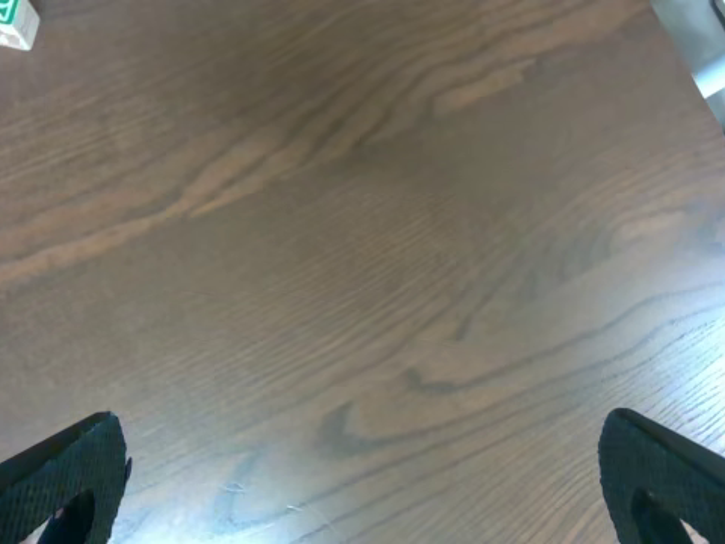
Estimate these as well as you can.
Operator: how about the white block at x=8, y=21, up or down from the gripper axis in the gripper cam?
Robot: up
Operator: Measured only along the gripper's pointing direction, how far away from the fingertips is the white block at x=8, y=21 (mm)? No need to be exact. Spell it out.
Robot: three hundred fifteen millimetres
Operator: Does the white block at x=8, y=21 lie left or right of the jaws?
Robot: left
